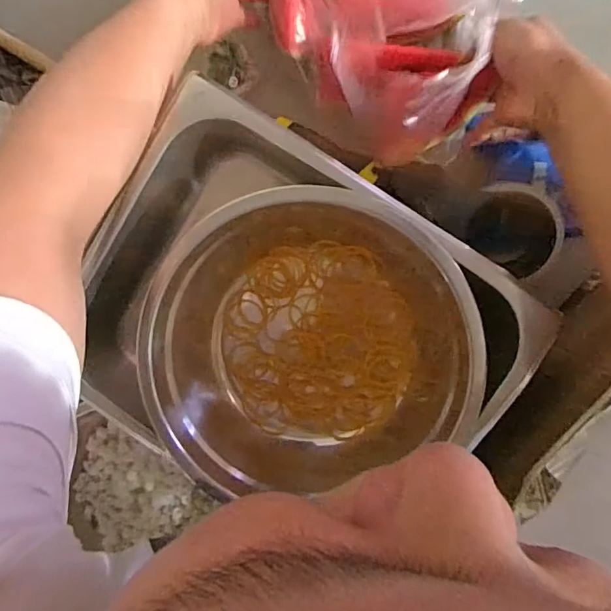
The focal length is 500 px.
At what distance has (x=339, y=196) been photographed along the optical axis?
36.3 cm

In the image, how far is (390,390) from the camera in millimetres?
431

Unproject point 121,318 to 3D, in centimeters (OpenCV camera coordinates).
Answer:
(-16.5, 1.2, 45.0)

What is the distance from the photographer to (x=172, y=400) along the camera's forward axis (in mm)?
404

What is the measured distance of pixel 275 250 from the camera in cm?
43.0

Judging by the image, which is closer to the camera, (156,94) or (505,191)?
(156,94)

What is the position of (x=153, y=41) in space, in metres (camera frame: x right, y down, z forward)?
(-0.108, -0.188, 0.357)

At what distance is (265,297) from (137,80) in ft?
0.632

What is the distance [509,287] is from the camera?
1.166 ft

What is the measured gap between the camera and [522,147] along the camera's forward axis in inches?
18.35

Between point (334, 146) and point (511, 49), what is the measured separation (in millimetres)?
182

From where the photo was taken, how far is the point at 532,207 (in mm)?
436

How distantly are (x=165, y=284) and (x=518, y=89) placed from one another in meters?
0.310

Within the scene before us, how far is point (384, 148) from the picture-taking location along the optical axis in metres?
0.484

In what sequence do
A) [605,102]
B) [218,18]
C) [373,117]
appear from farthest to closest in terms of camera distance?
[373,117] > [218,18] > [605,102]

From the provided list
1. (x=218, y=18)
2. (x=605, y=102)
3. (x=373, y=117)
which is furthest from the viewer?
(x=373, y=117)

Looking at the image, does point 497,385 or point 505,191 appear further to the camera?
point 505,191

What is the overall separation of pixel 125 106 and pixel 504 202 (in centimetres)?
32.4

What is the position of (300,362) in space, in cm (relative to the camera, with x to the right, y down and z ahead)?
(-0.4, 5.0, 43.8)

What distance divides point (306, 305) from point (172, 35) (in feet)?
0.760

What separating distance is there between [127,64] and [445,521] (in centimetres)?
34.9

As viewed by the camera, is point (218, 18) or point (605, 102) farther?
point (218, 18)

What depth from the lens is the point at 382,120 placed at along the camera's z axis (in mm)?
476
